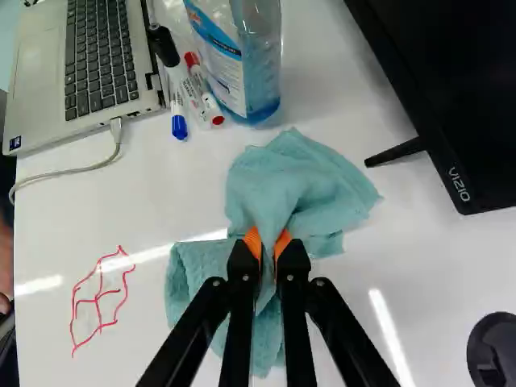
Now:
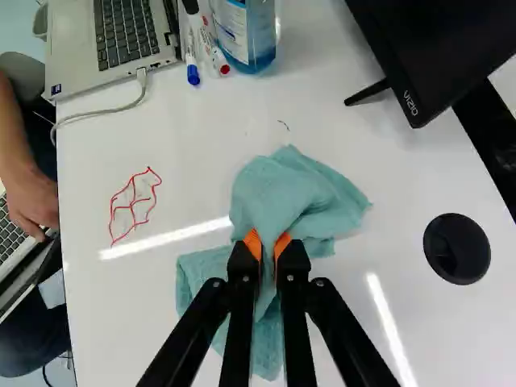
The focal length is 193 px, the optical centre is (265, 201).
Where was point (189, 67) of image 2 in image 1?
[175, 118]
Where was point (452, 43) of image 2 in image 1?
out of view
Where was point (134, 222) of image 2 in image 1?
[99, 322]
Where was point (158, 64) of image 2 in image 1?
[137, 113]
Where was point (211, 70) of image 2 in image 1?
[201, 122]
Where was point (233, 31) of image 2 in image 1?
[227, 84]
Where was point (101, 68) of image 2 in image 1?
[68, 118]
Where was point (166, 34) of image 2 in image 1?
[148, 75]
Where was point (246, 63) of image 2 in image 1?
[243, 116]
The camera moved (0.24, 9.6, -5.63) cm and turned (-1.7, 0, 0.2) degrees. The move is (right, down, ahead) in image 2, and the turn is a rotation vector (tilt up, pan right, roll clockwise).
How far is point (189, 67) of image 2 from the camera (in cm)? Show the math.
In image 1: (175, 118)
Lens distortion: small
Corrected for the turn = (175, 118) rotated by (1.7, 0, -0.2) degrees = (173, 111)
Shift in y = 111 - 67 = 44 px
Pixels from centre = 111 - 201 = -90 px
Depth = (focal length * move down - pixels from centre * move ahead) / shift = (193 * 9.6 - (-90) * (-5.63)) / 44 = (1852.8 - 506.7) / 44 = 1346.1 / 44 = 30.6 cm
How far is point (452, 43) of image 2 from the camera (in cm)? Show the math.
In image 1: out of view, so can't triangulate
Depth by eye ≈ 16.8 cm
